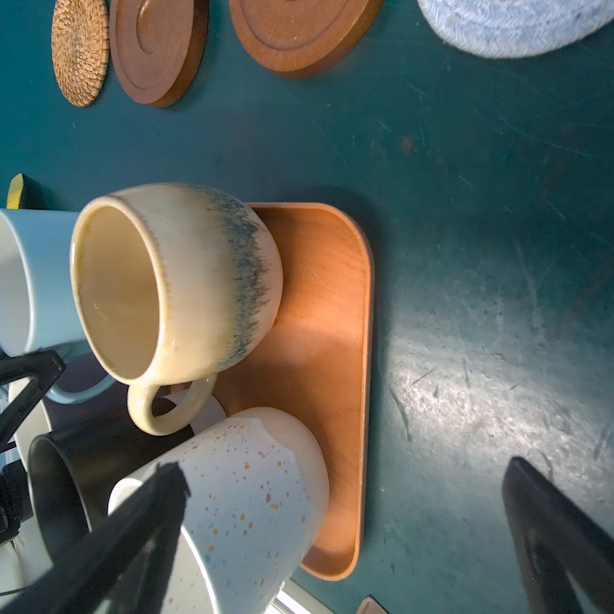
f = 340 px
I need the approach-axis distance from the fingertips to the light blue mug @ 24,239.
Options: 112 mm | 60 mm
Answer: 112 mm
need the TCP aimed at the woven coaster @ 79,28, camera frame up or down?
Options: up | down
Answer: up
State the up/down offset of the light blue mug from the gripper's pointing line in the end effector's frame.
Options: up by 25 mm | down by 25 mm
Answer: up by 25 mm
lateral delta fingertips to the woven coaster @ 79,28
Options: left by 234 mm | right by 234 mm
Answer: left by 234 mm
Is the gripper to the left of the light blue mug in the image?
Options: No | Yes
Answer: No
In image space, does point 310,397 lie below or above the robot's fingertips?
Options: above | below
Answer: above
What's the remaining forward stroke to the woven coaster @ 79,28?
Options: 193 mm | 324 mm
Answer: 324 mm
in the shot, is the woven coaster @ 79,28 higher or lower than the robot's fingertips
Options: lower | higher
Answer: higher
